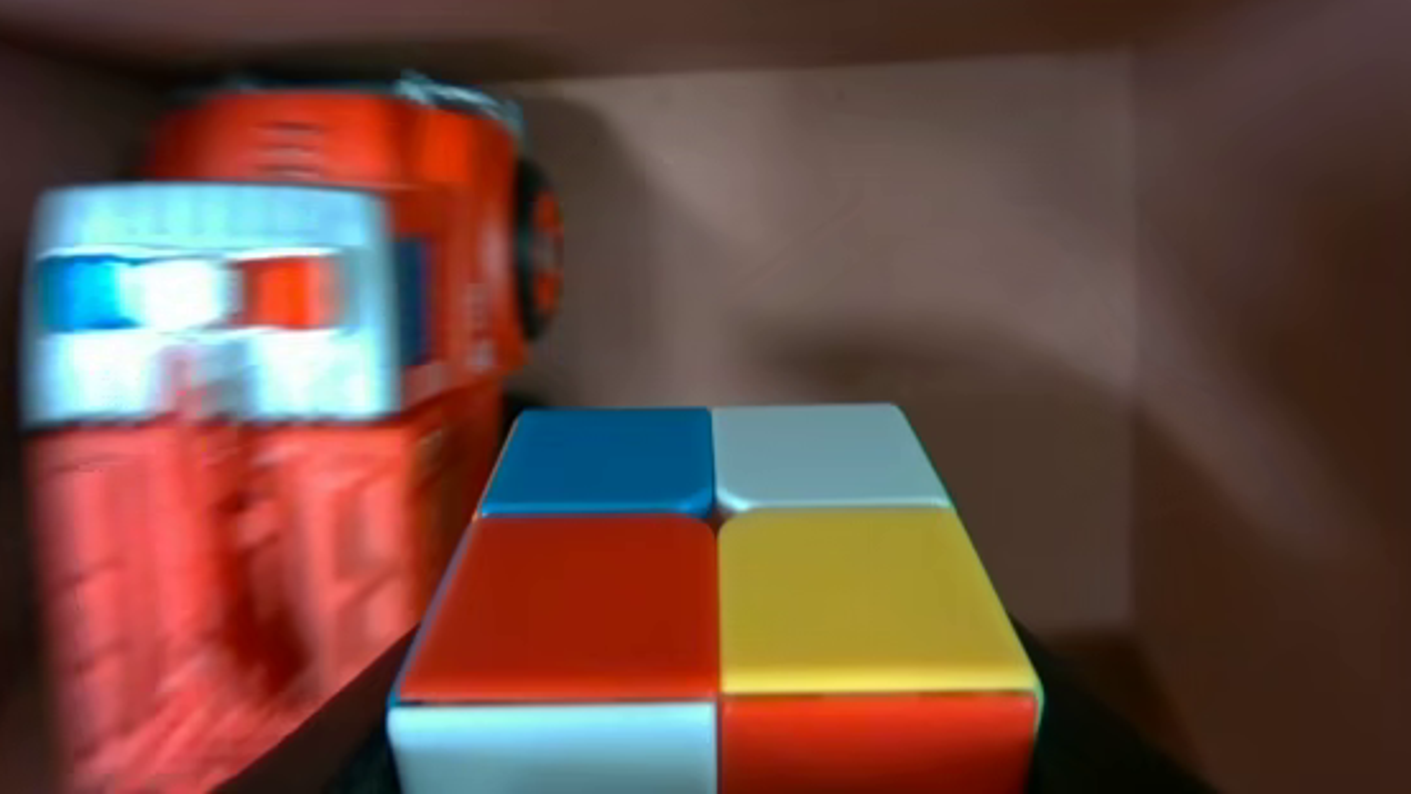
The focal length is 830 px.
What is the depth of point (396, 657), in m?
0.073
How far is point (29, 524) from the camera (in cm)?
10.3
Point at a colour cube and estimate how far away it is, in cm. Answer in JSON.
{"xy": [718, 626], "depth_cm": 6.7}
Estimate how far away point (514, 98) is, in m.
0.159
